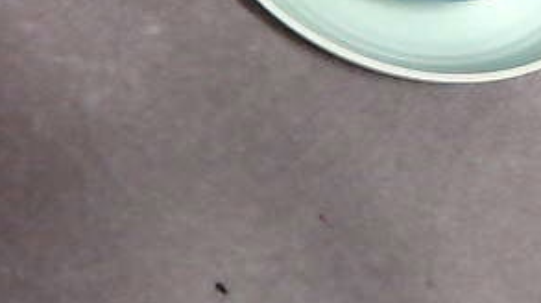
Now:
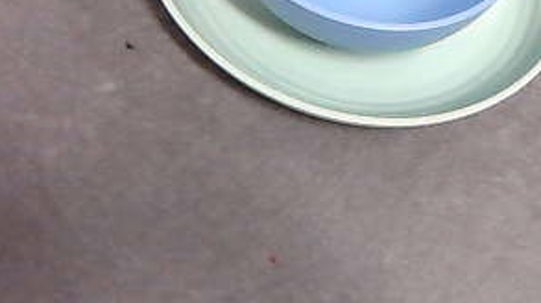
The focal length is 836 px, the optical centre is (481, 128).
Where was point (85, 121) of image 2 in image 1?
[130, 65]
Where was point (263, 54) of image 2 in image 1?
[314, 0]
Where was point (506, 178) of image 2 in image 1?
out of view
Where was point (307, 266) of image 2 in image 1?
[357, 226]
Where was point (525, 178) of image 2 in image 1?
out of view
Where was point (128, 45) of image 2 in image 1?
out of view
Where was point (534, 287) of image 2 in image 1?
out of view
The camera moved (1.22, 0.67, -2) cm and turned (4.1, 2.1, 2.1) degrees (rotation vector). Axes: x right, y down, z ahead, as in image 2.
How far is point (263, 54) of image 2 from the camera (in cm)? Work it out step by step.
In image 1: (314, 0)
Lens distortion: small
Corrected for the turn = (314, 0) rotated by (-4.1, -2.1, -2.1) degrees = (280, 67)
Disparity in x = 280 - 263 = 17 px
Pixels from centre = 280 - 481 = -201 px
Depth = (focal length * move right - pixels from centre * move ahead) / disparity = (836 * 1.22 - (-201) * (-2)) / 17 = (1019.92 - 402) / 17 = 617.92 / 17 = 36.3 cm
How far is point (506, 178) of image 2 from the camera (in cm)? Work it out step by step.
In image 1: out of view, so can't triangulate
Depth by eye ≈ 37.2 cm
